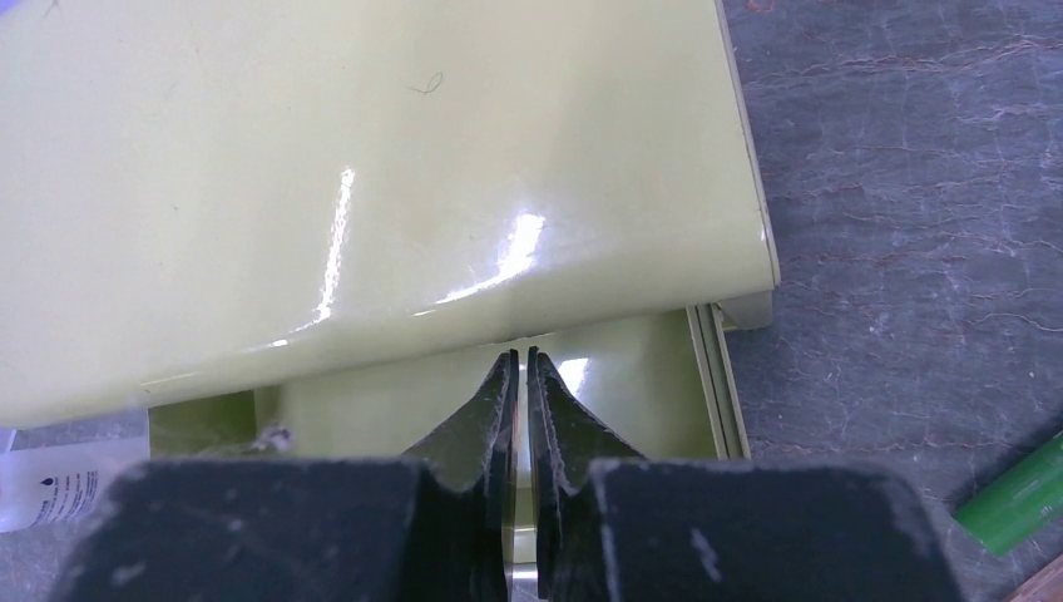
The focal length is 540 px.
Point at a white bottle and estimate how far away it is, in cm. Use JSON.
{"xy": [57, 477], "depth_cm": 30.5}
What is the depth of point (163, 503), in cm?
3.2
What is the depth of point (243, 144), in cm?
14.4
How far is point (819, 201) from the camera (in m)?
0.257
